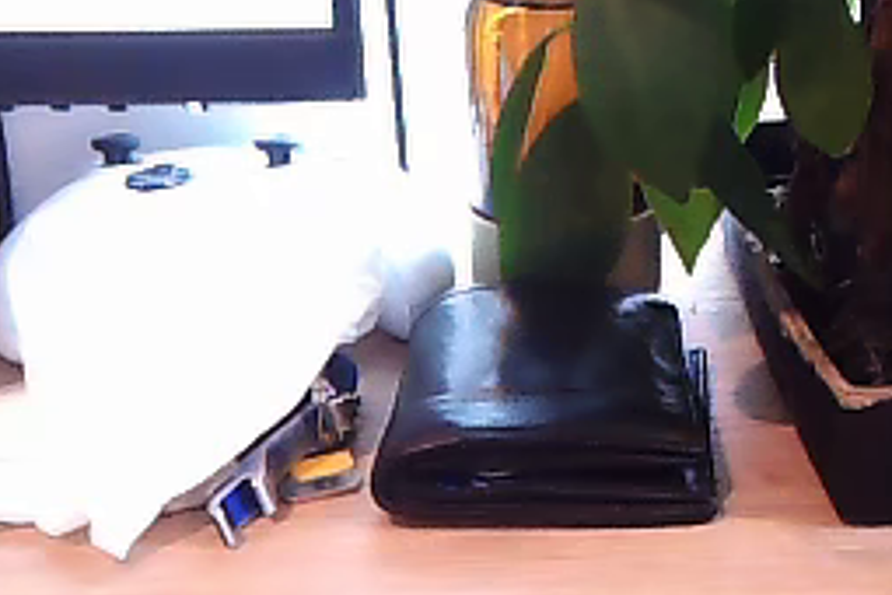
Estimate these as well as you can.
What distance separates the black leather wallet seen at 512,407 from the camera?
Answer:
~44.1 cm
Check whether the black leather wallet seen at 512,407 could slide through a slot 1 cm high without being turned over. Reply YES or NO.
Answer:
NO
